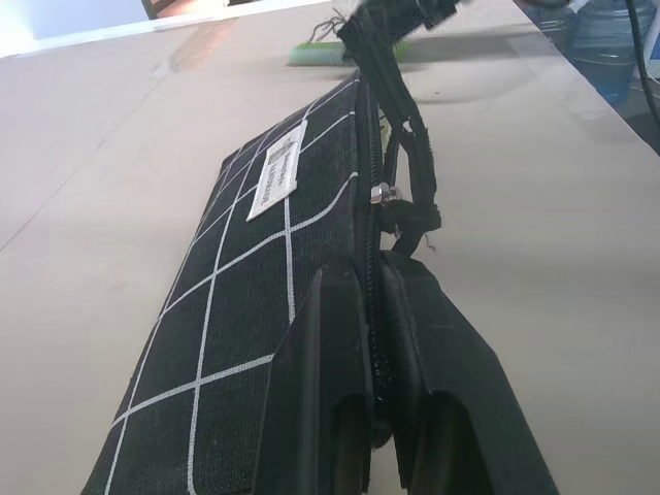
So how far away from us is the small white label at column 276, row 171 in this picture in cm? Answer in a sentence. In this image, the depth of the small white label at column 276, row 171 is roughly 18.2 centimetres.
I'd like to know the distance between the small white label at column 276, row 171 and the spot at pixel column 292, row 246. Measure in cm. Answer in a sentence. Measured in 3D, the distance from the small white label at column 276, row 171 to the spot at pixel column 292, row 246 is 5.9 centimetres.
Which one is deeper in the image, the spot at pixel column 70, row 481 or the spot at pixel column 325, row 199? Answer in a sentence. Of the pair the spot at pixel column 325, row 199 and the spot at pixel column 70, row 481, the one farther out is the spot at pixel column 70, row 481.
